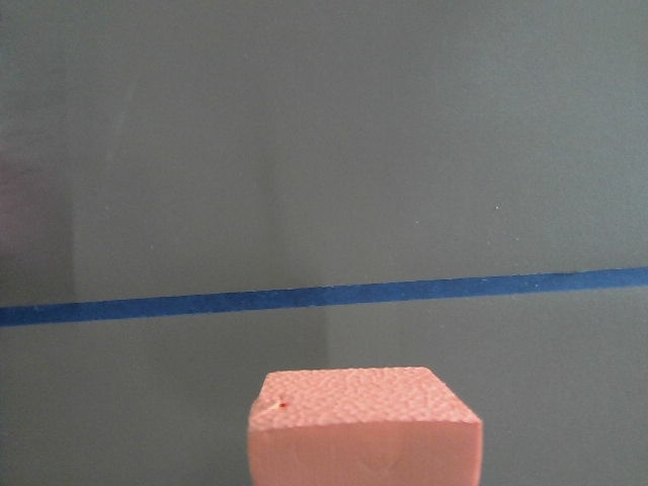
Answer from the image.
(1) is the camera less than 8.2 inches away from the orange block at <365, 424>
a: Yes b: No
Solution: a
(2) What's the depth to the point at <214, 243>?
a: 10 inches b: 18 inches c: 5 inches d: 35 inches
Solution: a
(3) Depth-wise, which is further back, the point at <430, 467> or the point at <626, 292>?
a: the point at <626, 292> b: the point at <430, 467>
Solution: a
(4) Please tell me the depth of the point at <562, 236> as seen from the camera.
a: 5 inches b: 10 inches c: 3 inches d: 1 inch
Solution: b
